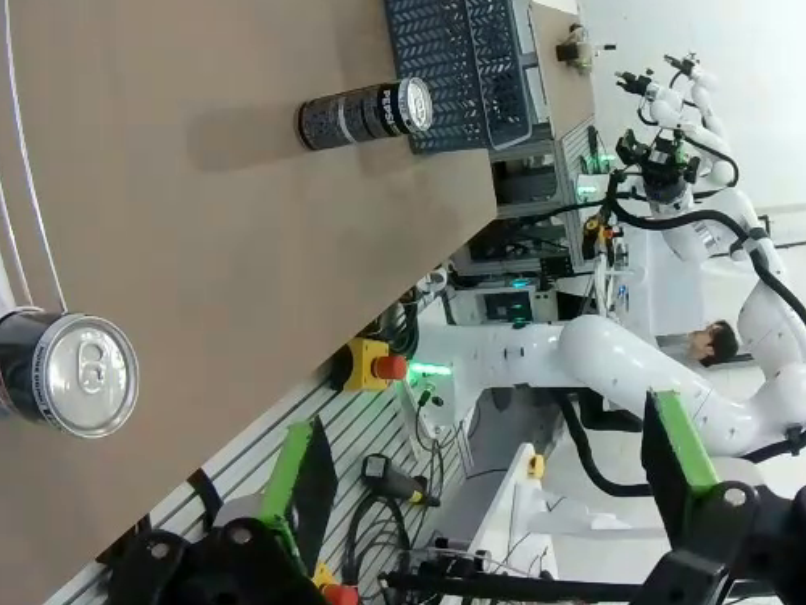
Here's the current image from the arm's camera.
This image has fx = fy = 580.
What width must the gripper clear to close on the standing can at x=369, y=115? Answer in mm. 53 mm or so.
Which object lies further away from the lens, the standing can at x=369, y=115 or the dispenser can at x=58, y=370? I'd go with the standing can.
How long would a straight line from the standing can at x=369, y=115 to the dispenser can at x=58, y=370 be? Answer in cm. I'd say 41 cm.
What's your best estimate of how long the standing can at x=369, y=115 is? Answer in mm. I make the standing can at x=369, y=115 about 147 mm.
